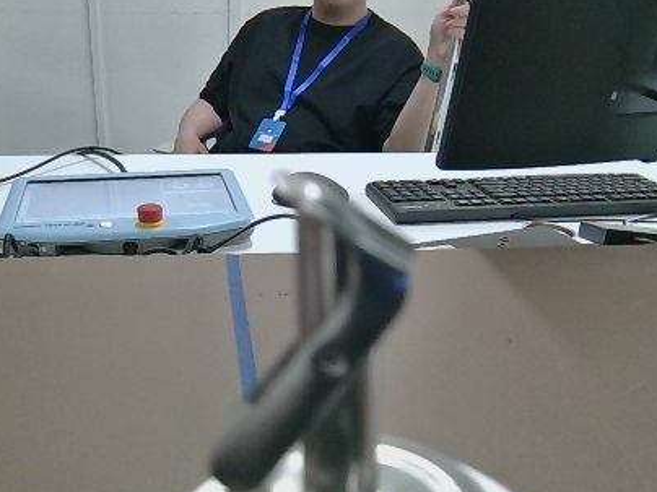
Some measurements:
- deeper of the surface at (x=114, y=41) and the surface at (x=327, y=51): the surface at (x=114, y=41)
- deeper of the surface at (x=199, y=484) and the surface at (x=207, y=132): the surface at (x=207, y=132)
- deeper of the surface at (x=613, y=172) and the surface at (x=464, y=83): the surface at (x=613, y=172)
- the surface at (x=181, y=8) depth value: 2.36 m
